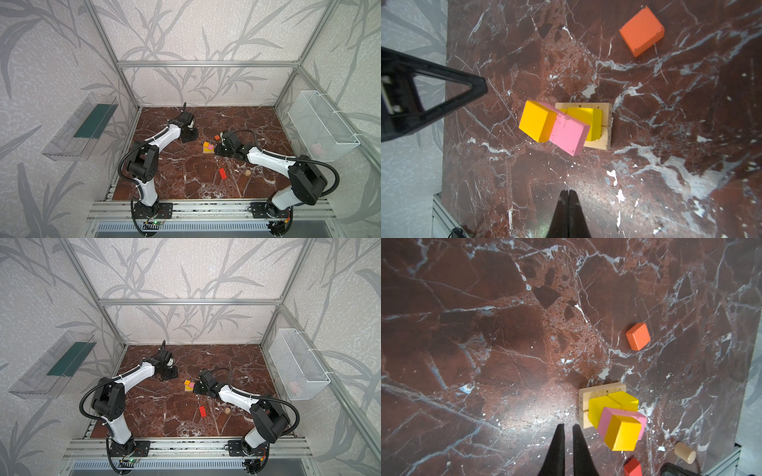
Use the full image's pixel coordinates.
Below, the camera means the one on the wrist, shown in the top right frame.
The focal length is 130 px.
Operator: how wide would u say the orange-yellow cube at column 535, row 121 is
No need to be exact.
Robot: 0.03 m
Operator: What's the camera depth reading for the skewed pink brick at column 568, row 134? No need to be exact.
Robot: 0.12 m
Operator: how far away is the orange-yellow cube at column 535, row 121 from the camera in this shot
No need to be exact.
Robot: 0.13 m
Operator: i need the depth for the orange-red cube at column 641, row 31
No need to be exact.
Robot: 0.13 m
